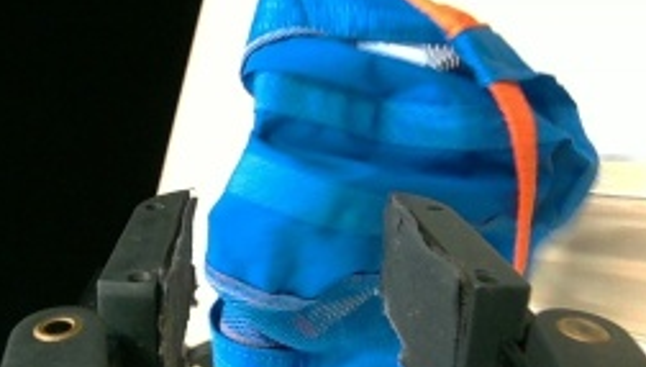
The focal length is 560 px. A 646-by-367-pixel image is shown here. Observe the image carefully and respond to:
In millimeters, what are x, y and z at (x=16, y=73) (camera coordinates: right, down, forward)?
(-642, -233, 1093)

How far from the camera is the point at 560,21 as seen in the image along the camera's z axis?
318mm

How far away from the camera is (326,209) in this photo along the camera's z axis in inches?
6.04

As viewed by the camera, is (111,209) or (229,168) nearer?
(229,168)

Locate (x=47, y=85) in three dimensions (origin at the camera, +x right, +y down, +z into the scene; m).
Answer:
(-0.597, -0.213, 1.140)

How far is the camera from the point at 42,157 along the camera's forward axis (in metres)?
1.14

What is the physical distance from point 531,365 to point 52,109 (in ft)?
4.11

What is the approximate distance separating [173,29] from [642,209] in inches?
49.86

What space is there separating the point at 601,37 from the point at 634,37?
1.5cm

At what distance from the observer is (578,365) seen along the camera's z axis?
66 mm

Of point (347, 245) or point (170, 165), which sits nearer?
point (347, 245)

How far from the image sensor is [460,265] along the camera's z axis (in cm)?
7.9

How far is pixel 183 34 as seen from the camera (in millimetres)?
1377

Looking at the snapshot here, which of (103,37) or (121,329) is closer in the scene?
(121,329)

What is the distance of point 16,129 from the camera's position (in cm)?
109.7

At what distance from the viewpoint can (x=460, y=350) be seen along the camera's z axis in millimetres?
77
